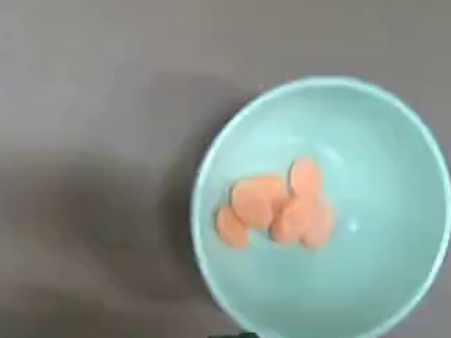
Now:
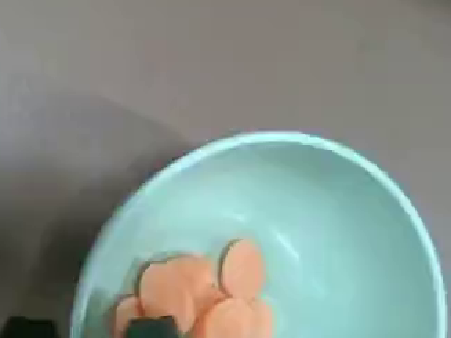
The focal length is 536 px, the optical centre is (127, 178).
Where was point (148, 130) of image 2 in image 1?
[226, 84]
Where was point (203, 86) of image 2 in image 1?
[261, 46]
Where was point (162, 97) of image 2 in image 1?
[232, 59]
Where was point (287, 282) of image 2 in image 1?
[339, 176]
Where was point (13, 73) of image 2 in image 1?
[129, 60]
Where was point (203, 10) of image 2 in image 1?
out of view
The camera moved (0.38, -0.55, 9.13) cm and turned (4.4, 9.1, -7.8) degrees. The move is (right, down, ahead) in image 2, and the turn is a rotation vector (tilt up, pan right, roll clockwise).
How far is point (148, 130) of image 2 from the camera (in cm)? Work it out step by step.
Same point in image 1: (226, 84)
Lens distortion: small
Without the rotation = (226, 84) rotated by (-4.4, -9.1, 7.8) degrees = (148, 135)
Shift in y = 135 - 130 = 5 px, too small to triangulate
Estimated depth ≈ 19.8 cm
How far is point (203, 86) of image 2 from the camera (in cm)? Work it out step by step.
Same point in image 1: (261, 46)
Lens distortion: small
Without the rotation = (261, 46) rotated by (-4.4, -9.1, 7.8) degrees = (185, 105)
Shift in y = 105 - 86 = 19 px
Pixels from centre = 105 - 178 = -73 px
Depth = (focal length · move down - pixels from centre · move ahead) / shift = (536 · (-0.55) - (-73) · 9.13) / 19 = (-294.8 - (-666.49)) / 19 = 371.69 / 19 = 19.6 cm
